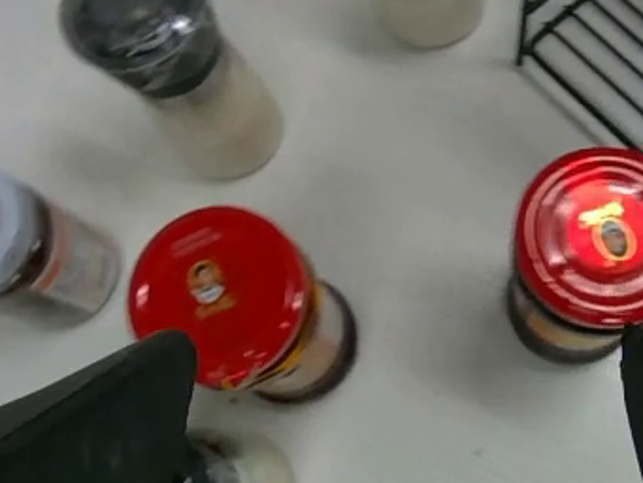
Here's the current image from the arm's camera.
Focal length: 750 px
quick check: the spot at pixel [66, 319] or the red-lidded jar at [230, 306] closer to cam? That's the red-lidded jar at [230, 306].
